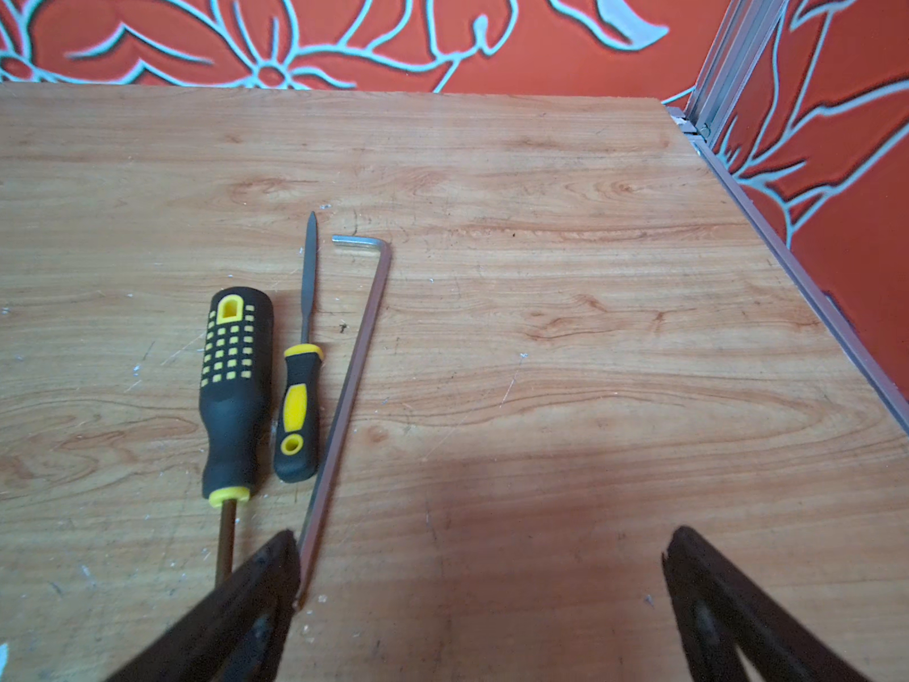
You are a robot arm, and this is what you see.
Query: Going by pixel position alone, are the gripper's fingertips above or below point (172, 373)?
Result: below
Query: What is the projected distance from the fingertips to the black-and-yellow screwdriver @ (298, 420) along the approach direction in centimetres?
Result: around 6.8 centimetres
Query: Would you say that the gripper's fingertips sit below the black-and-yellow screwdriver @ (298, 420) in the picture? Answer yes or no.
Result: yes
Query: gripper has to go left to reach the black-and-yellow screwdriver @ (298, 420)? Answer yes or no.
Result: yes
